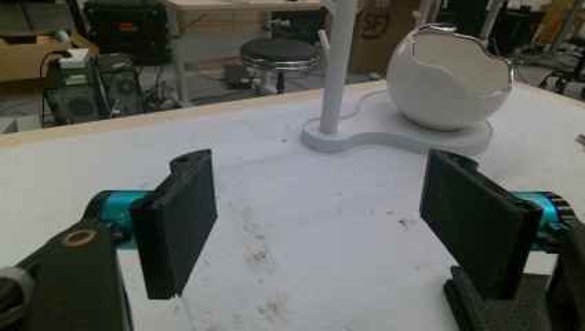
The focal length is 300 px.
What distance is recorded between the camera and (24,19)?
2.21 metres

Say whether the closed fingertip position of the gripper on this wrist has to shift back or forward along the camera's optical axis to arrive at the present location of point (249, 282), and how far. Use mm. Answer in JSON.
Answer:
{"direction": "forward", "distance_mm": 77}

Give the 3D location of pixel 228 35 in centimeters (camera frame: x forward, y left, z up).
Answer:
(182.4, 39.4, 79.7)

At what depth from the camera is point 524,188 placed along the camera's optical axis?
0.967ft

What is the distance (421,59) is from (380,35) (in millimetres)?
2154

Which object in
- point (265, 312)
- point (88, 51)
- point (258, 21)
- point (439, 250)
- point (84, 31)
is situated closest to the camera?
point (265, 312)

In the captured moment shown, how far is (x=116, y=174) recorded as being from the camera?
10.68 inches

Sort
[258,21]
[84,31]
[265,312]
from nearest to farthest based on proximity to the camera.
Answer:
[265,312] < [258,21] < [84,31]

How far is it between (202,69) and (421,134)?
234.9 centimetres

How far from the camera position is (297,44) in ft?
4.08

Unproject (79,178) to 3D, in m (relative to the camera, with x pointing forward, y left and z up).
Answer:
(0.263, 0.189, -0.012)

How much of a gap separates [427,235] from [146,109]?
1877 millimetres

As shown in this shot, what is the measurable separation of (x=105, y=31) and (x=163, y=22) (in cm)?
42.6

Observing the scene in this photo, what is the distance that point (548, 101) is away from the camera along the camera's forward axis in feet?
1.68

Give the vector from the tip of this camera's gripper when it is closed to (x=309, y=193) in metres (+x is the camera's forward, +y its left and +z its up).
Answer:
(0.153, -0.005, -0.018)

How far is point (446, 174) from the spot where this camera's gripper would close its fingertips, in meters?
0.04

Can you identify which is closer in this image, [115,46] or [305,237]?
[305,237]

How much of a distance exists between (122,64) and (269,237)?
62.16 inches

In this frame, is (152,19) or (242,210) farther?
(152,19)

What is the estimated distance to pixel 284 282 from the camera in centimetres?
19.2

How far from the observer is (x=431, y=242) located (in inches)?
8.97

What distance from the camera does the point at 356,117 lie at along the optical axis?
37.1cm

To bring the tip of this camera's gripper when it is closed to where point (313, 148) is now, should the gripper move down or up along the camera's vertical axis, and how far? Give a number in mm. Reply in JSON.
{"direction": "up", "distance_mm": 26}

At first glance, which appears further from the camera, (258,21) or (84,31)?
(84,31)

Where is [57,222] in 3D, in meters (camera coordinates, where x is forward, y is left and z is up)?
(0.220, 0.175, -0.042)

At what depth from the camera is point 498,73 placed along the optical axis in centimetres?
34.9
